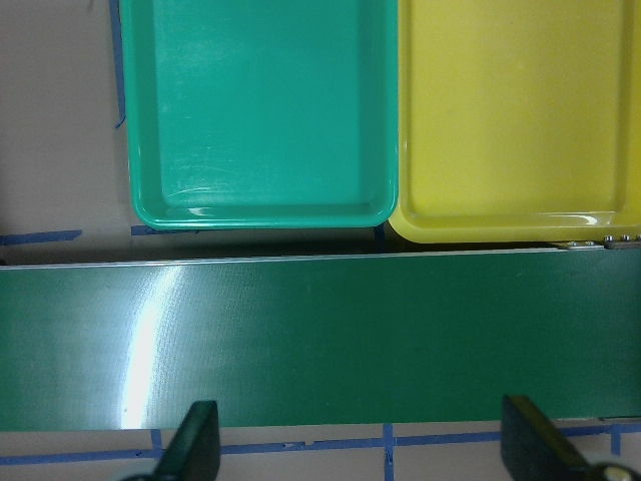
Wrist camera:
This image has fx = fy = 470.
The depth of point <604, 61> is 0.44m.
Point <314, 281> appears at a camera distance of 0.40m.
Point <62, 404> has a depth from the camera of 0.42m.
The scene depth at point <565, 413> is 0.41m.
The camera sees point <206, 389> at a depth of 0.41m.
Point <480, 465> appears at a camera distance of 0.49m.
From where the picture was taken, point <418, 183> is about 0.46m away.
As the crow flies, point <480, 465> to point <565, 413> is 0.13m.
